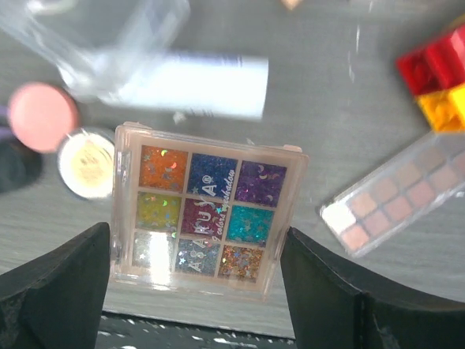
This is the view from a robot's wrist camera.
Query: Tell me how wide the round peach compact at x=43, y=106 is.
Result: 0.054 metres
